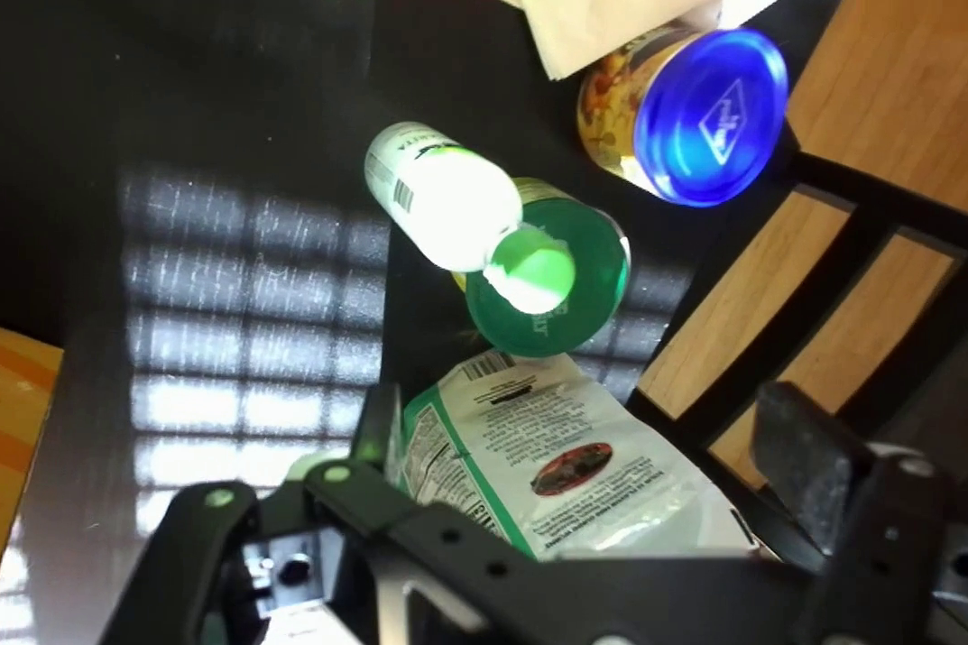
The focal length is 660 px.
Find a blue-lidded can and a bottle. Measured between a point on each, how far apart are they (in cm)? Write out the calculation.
Blue-lidded can: pixel (682, 105), depth ≈ 32.0 cm
Bottle: pixel (446, 192), depth ≈ 26.0 cm
Gap in the image plane ≈ 12.6 cm
Depth gap = 32.0 − 26.0 = 6.0 cm
Distance = √(gap in the image plane² + depth gap²) = √(12.6² + 6.0²) = 14.0 cm
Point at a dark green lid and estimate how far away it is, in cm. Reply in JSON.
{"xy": [546, 335], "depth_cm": 35.2}
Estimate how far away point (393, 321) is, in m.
0.399
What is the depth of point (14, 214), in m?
0.306
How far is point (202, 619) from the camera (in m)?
0.082
